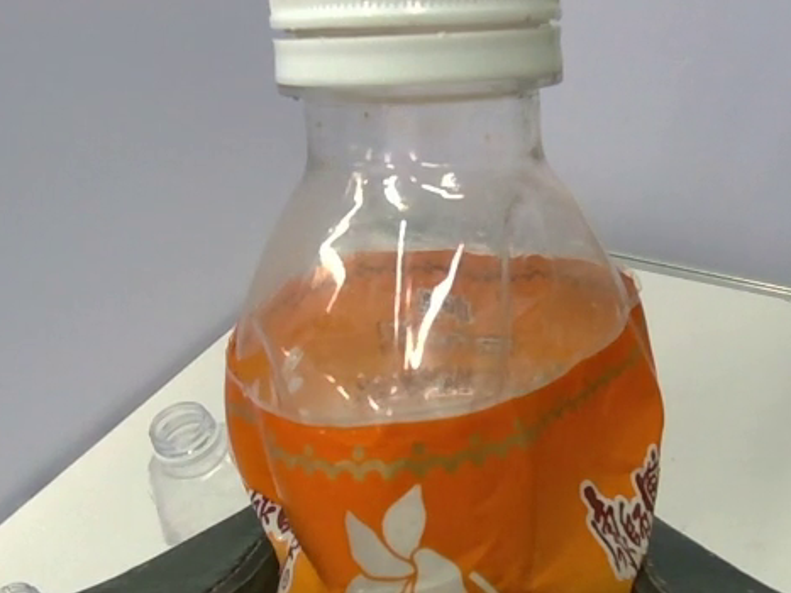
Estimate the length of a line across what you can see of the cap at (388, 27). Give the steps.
Physical size: about 2.6 cm
Edges: (273, 27), (556, 27)
Size in the image = 556 - 273 = 283 px
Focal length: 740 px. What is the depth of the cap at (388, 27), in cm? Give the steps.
Distance from the camera = focal length * physical size / size in the image = 740 * 2.6 / 283 = 6.8 cm
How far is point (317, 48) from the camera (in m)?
0.064
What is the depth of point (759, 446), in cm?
66.6
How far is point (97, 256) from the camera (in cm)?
72.2
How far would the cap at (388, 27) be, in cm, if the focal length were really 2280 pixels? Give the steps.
Distance from the camera = focal length * physical size / size in the image = 2280 * 2.6 / 283 = 20.9 cm
